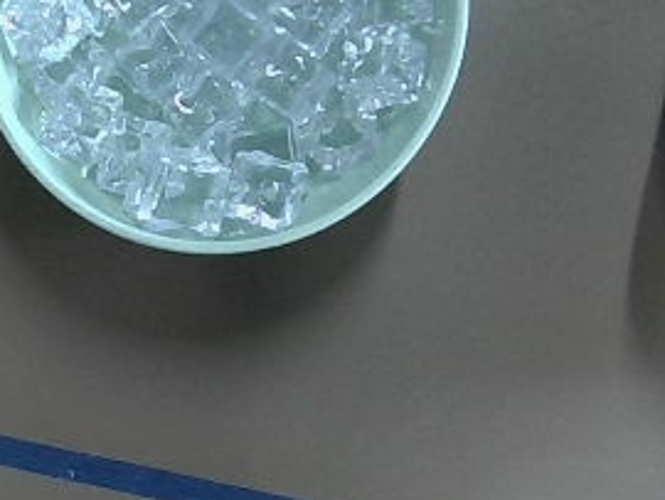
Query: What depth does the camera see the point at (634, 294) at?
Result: Approximately 0.373 m
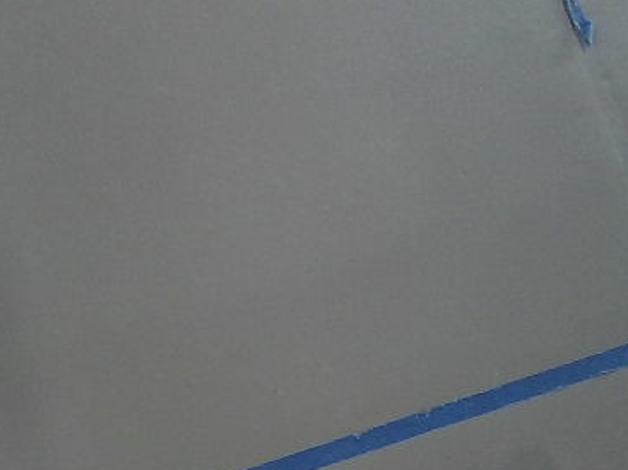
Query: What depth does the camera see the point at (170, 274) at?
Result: Approximately 0.365 m
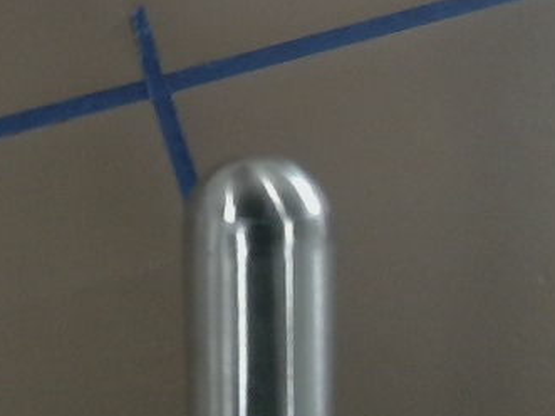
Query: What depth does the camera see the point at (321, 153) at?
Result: Approximately 0.374 m
